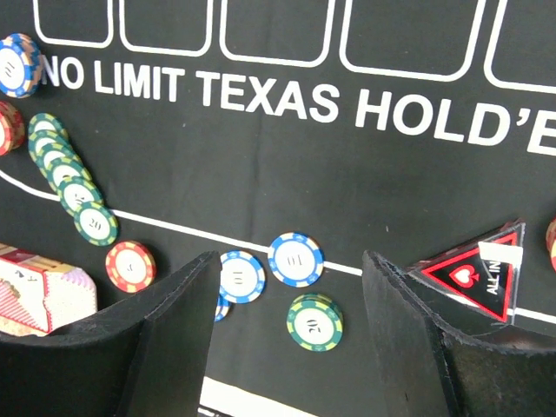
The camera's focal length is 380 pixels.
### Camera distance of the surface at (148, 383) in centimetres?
About 7.7 centimetres

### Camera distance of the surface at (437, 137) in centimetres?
About 21.2 centimetres

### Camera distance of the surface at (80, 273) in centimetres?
About 33.6 centimetres

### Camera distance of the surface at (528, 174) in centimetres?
About 20.0 centimetres

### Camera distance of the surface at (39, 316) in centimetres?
About 34.8 centimetres

